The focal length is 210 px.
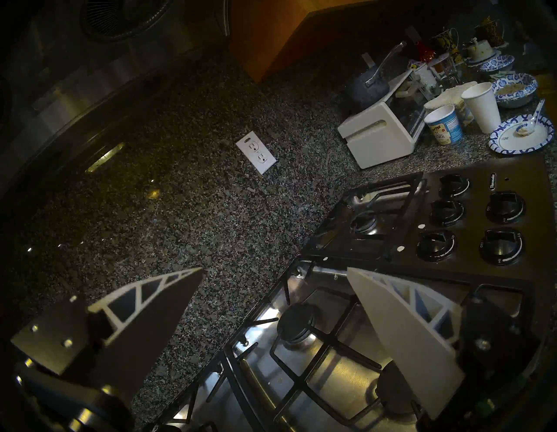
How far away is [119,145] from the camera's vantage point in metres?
0.442

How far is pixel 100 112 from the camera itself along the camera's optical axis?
40.2cm

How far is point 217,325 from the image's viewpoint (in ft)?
1.679

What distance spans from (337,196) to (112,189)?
25.51 inches

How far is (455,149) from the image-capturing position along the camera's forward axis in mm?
467

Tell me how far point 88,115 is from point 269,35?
1.514 feet

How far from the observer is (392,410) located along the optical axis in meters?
0.179

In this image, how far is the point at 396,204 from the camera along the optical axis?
46.2 centimetres

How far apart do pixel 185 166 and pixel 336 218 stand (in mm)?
423

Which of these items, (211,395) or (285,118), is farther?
(285,118)

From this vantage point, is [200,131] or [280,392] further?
[200,131]

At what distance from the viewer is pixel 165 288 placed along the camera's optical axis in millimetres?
79

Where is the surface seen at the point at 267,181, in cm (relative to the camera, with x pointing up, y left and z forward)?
(9.5, 2.2, 60.9)

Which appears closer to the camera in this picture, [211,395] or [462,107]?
[211,395]

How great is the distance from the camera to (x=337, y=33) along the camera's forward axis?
644 millimetres

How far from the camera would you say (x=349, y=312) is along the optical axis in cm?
31.8

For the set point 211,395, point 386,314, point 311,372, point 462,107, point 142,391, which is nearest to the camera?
point 386,314

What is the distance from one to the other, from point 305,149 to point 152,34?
1.670 feet

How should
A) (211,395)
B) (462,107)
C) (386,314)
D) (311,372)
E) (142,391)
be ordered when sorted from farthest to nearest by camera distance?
(462,107) > (142,391) > (211,395) > (311,372) > (386,314)

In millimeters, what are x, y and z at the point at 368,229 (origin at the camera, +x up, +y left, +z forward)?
(-34, -212, 467)

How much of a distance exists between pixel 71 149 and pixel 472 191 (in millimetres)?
814

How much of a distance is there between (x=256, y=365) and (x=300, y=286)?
17.7cm

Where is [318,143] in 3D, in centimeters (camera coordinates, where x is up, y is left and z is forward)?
(23.9, -14.8, 70.8)
